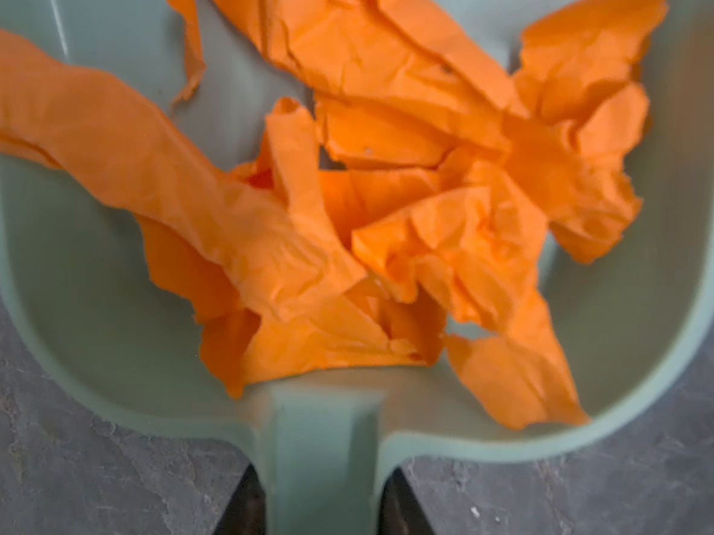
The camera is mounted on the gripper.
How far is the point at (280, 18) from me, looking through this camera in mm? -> 72
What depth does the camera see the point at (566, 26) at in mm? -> 78
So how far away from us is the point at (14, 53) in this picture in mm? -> 67
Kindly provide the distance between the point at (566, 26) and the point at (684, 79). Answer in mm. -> 23
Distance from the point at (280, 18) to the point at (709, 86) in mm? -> 76
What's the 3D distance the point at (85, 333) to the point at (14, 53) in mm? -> 55
